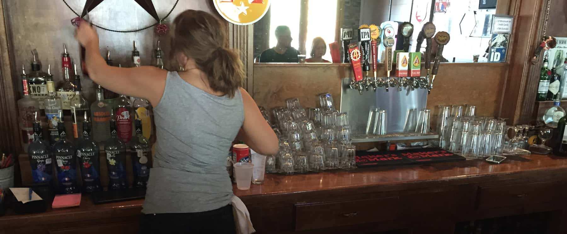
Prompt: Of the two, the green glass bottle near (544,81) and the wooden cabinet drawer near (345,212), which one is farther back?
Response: I'd go with the green glass bottle.

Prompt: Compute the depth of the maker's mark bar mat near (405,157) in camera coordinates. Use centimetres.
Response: Close to 254.9cm.

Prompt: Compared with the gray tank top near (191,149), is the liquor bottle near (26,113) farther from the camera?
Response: Yes.

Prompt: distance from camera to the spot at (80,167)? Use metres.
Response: Somewhere near 1.972m.

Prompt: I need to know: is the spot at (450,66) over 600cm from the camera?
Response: No.

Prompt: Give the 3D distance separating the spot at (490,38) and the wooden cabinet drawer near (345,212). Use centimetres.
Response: approx 140.6cm

